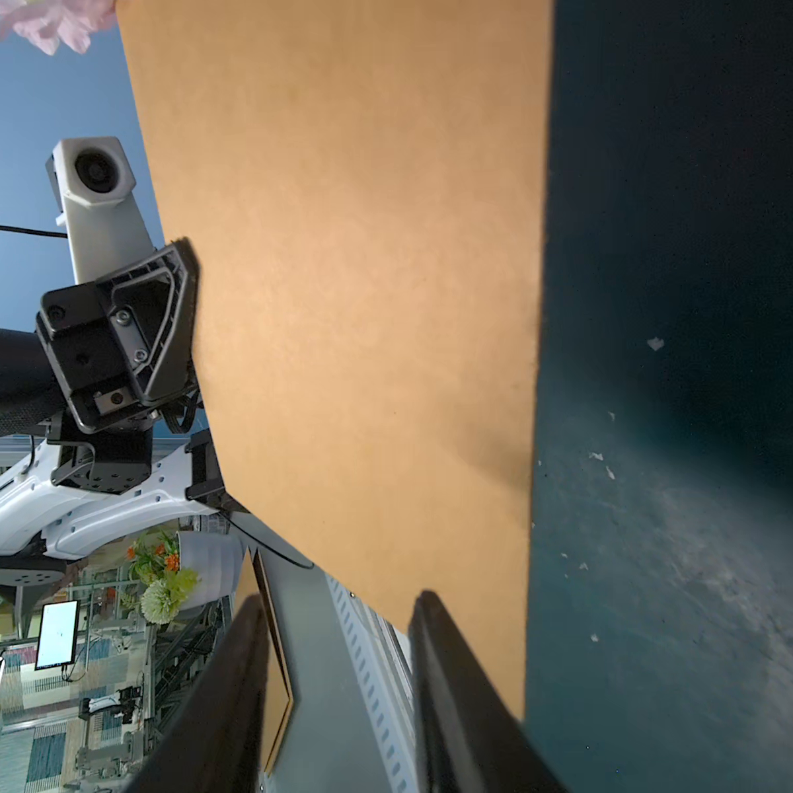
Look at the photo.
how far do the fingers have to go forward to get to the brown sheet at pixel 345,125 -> 2.2 inches
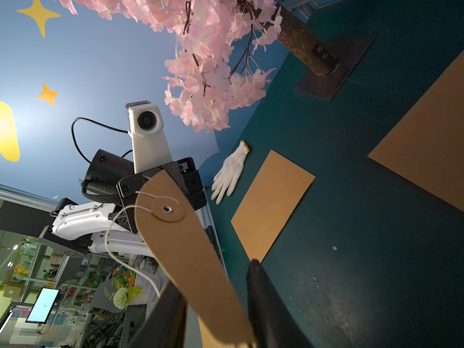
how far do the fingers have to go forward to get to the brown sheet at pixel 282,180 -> 13.7 inches
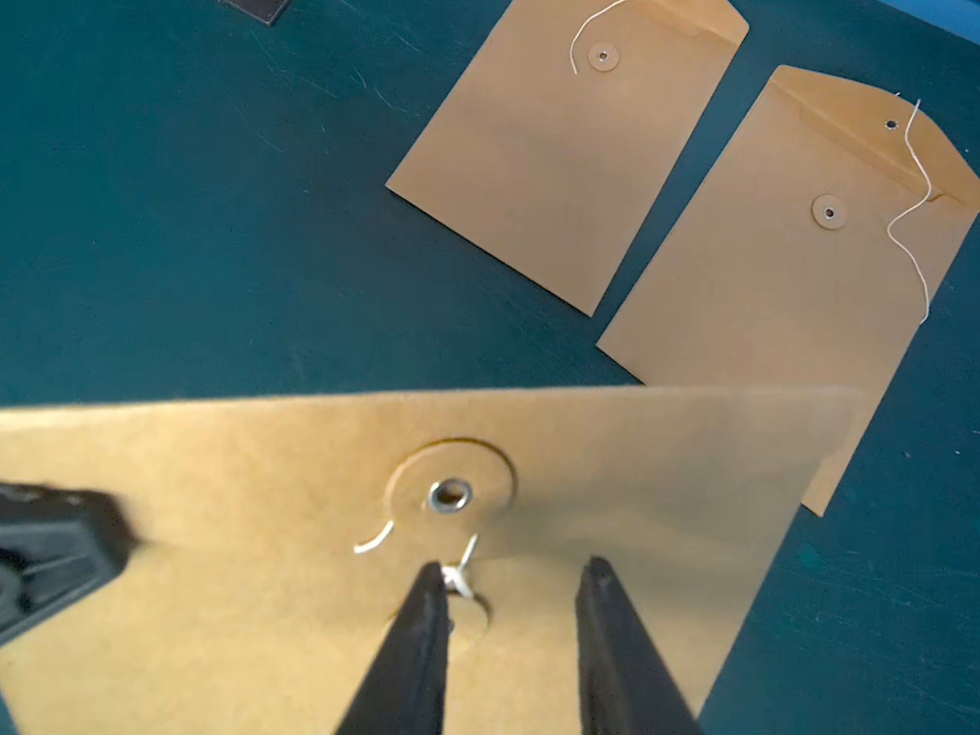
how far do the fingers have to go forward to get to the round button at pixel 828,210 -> 12.2 inches
